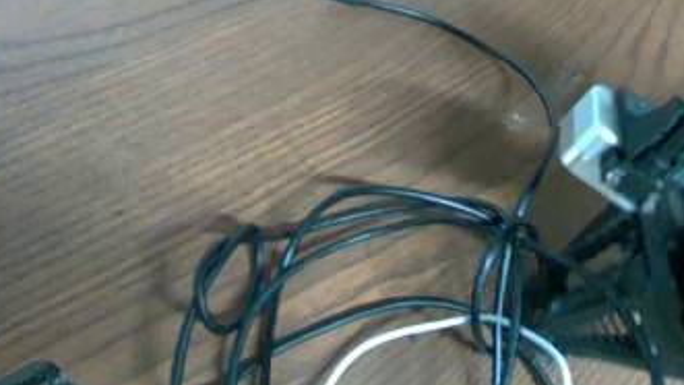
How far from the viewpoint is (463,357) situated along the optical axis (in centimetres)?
33.4

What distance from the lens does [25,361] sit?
286 mm

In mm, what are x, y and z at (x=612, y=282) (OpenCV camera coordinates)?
(120, 40, 288)

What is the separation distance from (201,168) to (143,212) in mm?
37

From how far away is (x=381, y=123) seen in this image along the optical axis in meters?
0.39

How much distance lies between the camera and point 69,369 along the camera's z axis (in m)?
0.29

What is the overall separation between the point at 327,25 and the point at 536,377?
24.0 centimetres

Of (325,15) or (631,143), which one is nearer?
(631,143)

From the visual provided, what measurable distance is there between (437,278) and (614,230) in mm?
96

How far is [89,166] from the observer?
1.095ft

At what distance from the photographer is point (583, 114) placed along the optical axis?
0.26 m

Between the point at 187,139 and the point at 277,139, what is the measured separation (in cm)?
4.7

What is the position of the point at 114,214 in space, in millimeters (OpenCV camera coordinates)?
(-105, 10, 325)

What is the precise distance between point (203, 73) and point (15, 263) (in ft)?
0.45

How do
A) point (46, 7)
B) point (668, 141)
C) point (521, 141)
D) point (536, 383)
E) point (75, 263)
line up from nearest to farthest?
point (668, 141) < point (75, 263) < point (536, 383) < point (46, 7) < point (521, 141)

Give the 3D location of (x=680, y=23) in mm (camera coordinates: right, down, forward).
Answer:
(280, -139, 524)

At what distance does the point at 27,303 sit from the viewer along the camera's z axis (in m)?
0.30

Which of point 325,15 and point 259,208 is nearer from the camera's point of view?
point 259,208

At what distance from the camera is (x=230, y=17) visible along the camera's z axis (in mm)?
402

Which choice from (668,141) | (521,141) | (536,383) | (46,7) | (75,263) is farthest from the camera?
(521,141)

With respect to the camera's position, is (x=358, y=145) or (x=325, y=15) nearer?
(x=358, y=145)

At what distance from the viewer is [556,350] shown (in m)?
0.33

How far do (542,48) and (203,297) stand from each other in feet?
0.96
